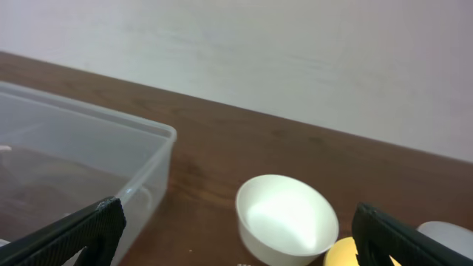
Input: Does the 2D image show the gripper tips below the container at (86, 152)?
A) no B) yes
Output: B
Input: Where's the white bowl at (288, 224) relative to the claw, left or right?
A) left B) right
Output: B
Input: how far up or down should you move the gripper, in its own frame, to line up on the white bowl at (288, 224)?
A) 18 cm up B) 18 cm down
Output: B
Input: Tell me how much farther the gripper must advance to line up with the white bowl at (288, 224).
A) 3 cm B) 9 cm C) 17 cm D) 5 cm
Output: C
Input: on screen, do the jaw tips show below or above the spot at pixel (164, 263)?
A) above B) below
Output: A
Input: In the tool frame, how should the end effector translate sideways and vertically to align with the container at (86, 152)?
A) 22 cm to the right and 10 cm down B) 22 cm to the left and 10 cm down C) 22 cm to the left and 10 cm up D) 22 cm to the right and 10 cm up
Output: B
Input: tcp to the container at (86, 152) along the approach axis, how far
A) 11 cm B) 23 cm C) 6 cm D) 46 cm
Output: B
